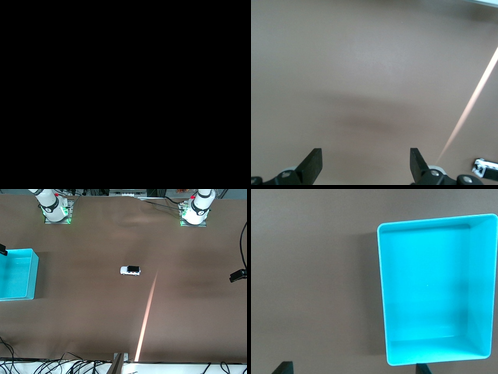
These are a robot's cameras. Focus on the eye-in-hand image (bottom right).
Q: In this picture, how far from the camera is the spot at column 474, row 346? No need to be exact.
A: 53 cm.
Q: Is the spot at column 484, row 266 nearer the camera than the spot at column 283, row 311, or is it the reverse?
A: The spot at column 484, row 266.
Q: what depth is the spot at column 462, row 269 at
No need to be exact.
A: 54 cm.
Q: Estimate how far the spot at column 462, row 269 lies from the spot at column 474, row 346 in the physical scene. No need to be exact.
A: 20 cm.
